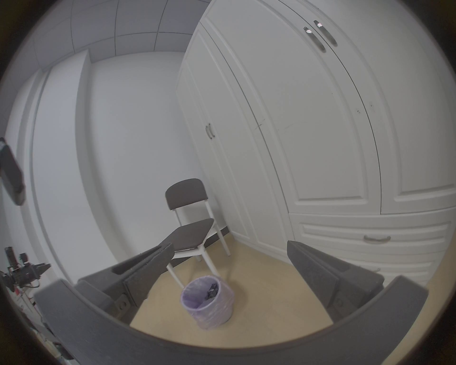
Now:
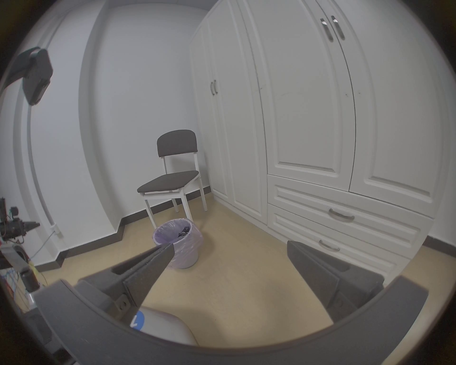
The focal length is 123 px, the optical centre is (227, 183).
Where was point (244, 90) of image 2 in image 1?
[242, 130]
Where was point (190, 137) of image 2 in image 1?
[198, 185]
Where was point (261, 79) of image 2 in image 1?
[257, 114]
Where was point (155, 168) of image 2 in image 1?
[168, 220]
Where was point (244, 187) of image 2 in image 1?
[266, 227]
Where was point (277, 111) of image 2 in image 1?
[285, 146]
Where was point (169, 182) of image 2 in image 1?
[187, 238]
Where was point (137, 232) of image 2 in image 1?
[162, 289]
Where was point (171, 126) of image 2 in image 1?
[176, 175]
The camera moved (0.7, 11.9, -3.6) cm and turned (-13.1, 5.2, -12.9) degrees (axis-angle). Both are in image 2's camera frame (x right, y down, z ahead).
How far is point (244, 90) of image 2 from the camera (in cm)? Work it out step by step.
In image 1: (242, 130)
Lens distortion: too large to triangulate
Depth ≈ 57.3 cm
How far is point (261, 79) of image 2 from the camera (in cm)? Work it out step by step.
In image 1: (257, 114)
Lens distortion: too large to triangulate
Depth ≈ 46.5 cm
